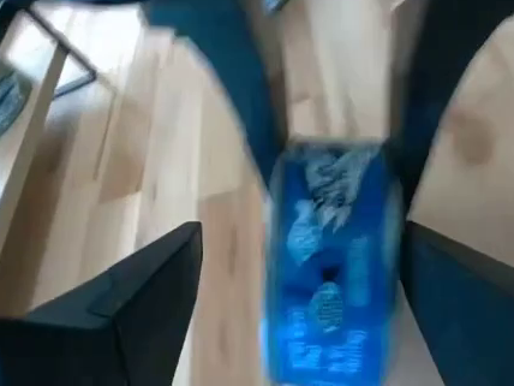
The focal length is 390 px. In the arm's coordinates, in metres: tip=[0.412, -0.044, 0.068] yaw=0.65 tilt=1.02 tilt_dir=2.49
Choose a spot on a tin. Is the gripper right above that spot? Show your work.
Tin: at (332, 255)
Going straight down, the gripper lands at: (364, 311)
Error right in the picture ~ 0.010 m (measured parallel to the ground, though from here the point appears left of the landing spot)
Error up in the picture ~ -0.009 m (measured parallel to the ground, though from here the point appears above the landing spot)
Picture right, in the arm's axes = (cos(yaw), sin(yaw)) = (cos(0.65), sin(0.65)) = (0.796, 0.605)
Picture up, in the arm's axes = (-sin(yaw), cos(yaw)) = (-0.605, 0.796)
Move = error right * picture right + error up * picture up = 0.010 * (0.796, 0.605) + (-0.009) * (-0.605, 0.796) = (0.013, -0.001) m
New position = tip + move = (0.412, -0.044) + (0.013, -0.001) = (0.425, -0.045) m
Length of the move = sqrt(0.013**2 + (-0.001)**2) = 0.013 m
Lined up (within 0.02 m)? 0.013 < 0.02, so yes
